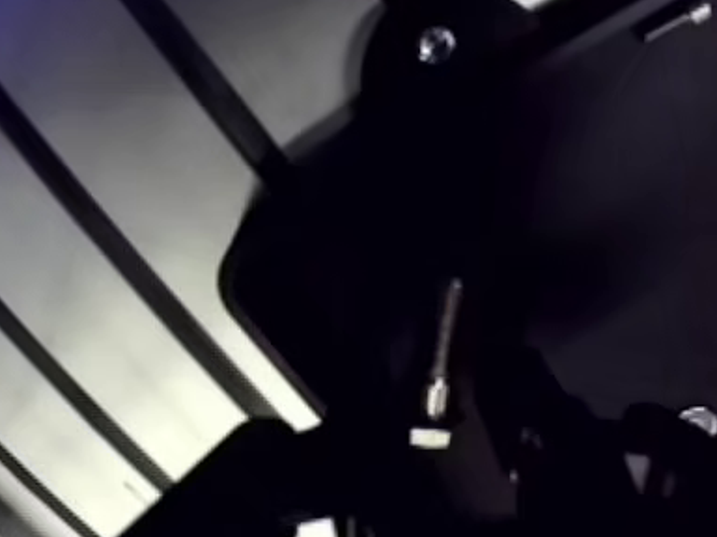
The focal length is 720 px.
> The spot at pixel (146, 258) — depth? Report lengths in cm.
18.7 centimeters
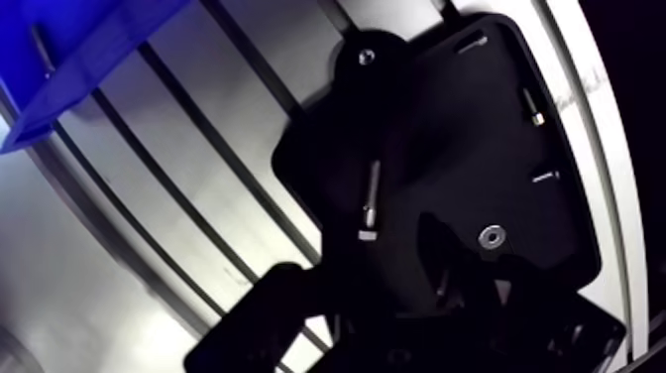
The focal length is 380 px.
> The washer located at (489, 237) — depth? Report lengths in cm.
22.4 centimeters
